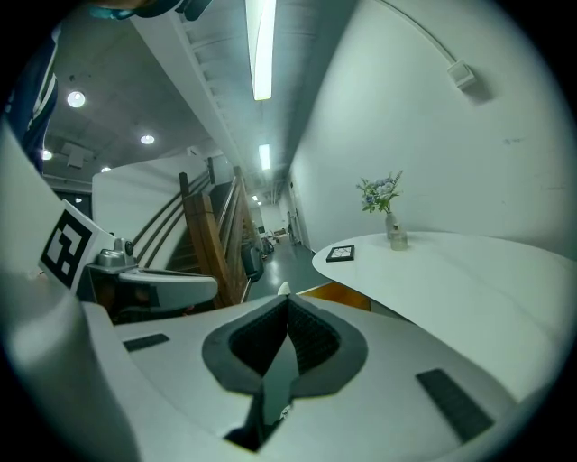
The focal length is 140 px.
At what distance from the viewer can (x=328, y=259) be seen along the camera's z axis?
1.776 feet

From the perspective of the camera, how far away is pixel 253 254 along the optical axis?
228.4 cm

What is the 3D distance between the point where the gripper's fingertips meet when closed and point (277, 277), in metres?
2.25

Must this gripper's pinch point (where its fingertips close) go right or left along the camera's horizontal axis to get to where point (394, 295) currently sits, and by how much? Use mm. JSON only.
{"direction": "right", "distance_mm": 240}

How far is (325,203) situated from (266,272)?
1.68 metres

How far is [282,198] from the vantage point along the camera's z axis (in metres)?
4.77

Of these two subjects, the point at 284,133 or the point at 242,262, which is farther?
the point at 284,133

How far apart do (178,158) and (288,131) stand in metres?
2.71

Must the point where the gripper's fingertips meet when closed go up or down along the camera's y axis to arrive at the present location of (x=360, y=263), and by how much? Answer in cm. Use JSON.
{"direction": "down", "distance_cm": 6.8}

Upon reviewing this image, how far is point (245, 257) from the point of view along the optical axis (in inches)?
84.68

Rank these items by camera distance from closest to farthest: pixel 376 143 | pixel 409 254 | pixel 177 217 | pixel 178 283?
pixel 178 283, pixel 409 254, pixel 376 143, pixel 177 217

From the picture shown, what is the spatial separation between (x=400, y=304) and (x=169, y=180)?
3574 millimetres

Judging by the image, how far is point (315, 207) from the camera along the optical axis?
7.023 feet

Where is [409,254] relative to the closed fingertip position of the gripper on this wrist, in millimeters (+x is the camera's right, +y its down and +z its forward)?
(421, 35, 266)

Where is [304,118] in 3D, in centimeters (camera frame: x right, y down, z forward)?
(21.6, -154.9, 159.4)

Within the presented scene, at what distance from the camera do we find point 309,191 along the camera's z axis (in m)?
2.25

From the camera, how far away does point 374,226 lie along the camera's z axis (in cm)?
90.3

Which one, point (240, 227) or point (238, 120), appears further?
point (240, 227)

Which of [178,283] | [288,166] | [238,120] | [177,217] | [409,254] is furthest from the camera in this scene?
[288,166]

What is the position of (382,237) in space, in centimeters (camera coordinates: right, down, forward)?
(49.2, 4.4, 63.2)

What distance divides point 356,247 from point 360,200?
561 millimetres

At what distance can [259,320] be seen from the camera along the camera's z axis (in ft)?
0.23

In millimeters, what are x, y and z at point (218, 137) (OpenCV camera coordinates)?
(-1042, -1363, 1670)

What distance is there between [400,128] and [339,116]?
0.62 meters

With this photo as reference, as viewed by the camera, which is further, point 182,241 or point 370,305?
point 182,241

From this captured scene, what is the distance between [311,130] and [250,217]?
199.9 centimetres

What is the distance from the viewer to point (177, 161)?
8.233ft
